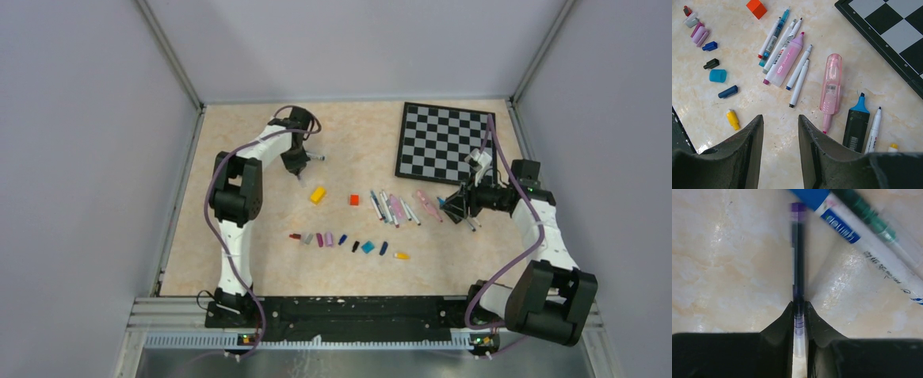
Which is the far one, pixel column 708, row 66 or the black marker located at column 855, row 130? pixel column 708, row 66
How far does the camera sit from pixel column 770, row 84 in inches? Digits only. 11.8
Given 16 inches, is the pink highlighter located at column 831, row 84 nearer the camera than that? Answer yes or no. yes
